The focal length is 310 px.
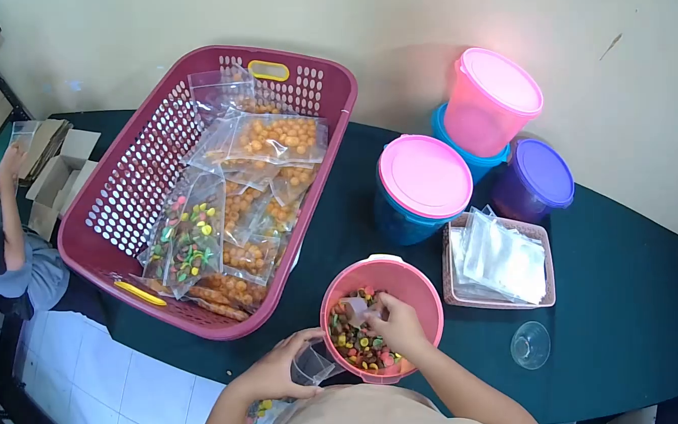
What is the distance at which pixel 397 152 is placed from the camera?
25.33 inches

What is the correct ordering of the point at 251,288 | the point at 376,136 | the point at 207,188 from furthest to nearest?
the point at 376,136, the point at 207,188, the point at 251,288

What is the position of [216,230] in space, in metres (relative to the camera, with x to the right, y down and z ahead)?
(-0.237, 0.034, 0.570)

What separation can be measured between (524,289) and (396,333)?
0.442 meters

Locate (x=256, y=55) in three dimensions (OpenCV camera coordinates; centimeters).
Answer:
(-18.1, -35.5, 61.9)

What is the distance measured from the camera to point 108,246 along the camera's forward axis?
50.5cm

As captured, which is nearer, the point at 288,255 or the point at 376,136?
the point at 288,255

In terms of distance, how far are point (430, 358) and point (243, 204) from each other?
19.17 inches

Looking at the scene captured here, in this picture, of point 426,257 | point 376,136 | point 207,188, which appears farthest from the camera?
point 376,136

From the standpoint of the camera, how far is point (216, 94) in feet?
2.301

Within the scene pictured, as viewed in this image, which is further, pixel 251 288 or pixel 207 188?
pixel 207 188

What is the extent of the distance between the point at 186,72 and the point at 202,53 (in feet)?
0.192

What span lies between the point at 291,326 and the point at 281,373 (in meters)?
0.253

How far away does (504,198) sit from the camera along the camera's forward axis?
827mm

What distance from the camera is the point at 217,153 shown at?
2.084 ft

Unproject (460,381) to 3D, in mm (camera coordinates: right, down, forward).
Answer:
(176, 236, 369)

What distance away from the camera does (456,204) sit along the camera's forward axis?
0.623 metres

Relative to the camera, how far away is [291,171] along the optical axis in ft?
2.132

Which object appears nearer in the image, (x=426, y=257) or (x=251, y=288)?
(x=251, y=288)

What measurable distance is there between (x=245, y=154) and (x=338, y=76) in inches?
9.92

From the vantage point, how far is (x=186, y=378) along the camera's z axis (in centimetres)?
120.8

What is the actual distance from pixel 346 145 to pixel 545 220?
25.20 inches

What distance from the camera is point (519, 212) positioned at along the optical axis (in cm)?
78.5
